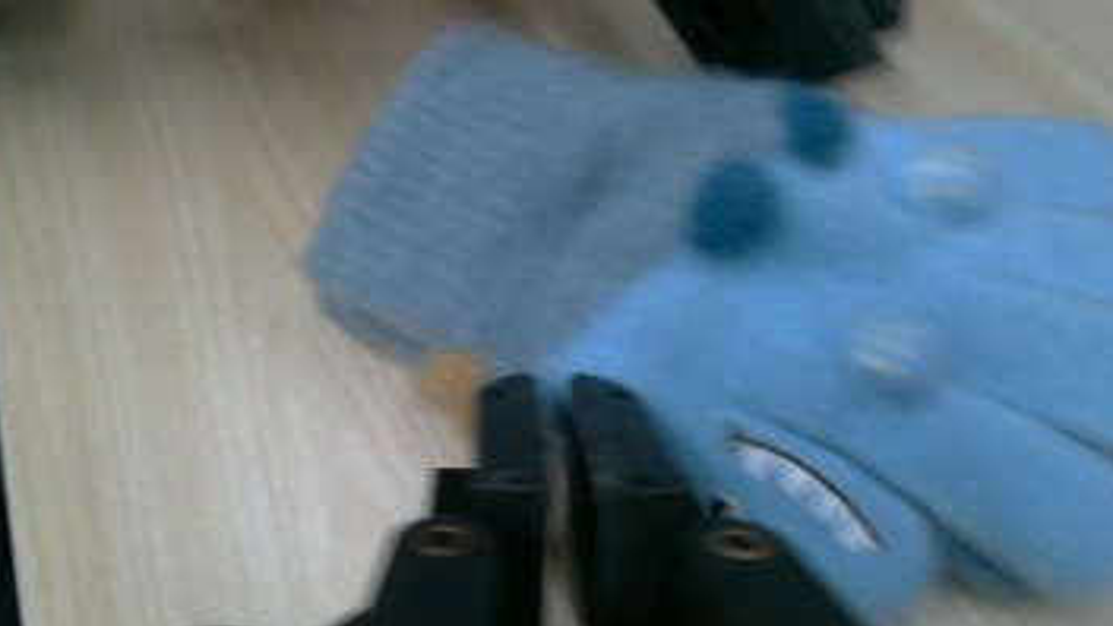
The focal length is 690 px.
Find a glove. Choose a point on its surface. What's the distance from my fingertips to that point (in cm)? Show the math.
Where the fingertips would meet: at (537, 419), depth ~ 11.2 cm
Glove: at (510, 248), depth ~ 12.5 cm
Forward = object depth - fingertip depth = 12.5 - 11.2 = 1.3 cm
Right of the fingertips ~ -0.4 cm
Down from the fingertips ~ -3.0 cm
Distance = sqrt(forward**2 + right**2 + down**2) = sqrt(1.3**2 + (-0.4)**2 + (-3.0)**2) = 3.3 cm
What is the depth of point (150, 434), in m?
0.144
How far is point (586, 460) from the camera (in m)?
0.077
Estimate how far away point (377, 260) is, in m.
0.134
